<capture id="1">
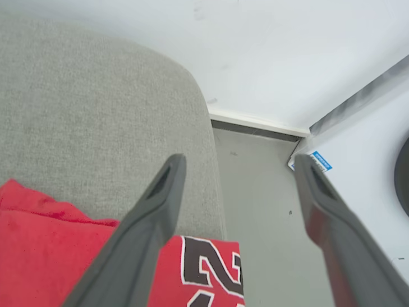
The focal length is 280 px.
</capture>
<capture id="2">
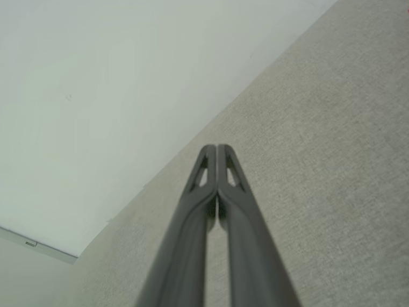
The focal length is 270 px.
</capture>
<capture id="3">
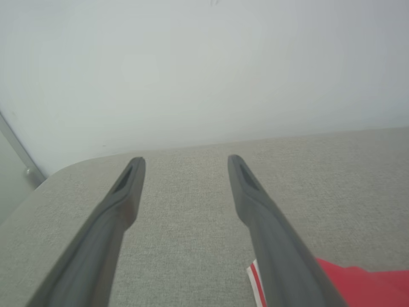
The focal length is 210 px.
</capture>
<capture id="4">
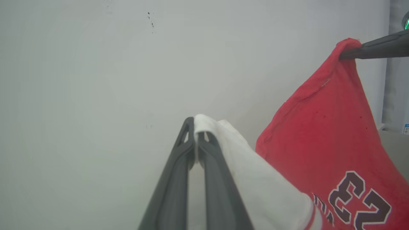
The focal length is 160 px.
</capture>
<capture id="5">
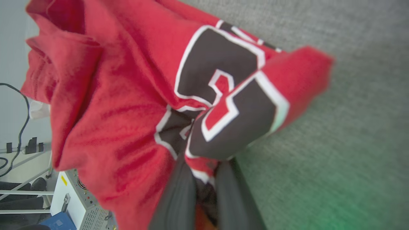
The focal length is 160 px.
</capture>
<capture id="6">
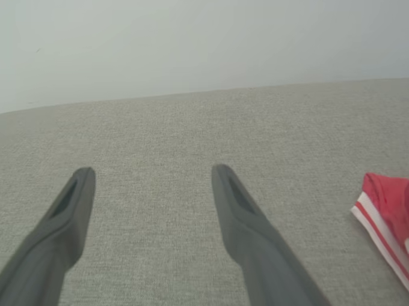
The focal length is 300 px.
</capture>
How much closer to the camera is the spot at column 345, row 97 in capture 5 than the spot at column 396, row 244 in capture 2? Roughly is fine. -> 90 mm
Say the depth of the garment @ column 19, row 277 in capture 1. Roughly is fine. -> 157 mm
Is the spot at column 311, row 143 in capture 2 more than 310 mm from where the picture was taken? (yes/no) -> no
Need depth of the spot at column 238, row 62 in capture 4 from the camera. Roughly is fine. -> 488 mm
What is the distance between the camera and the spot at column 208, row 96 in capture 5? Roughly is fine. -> 84 mm
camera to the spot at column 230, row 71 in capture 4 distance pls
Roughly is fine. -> 492 mm
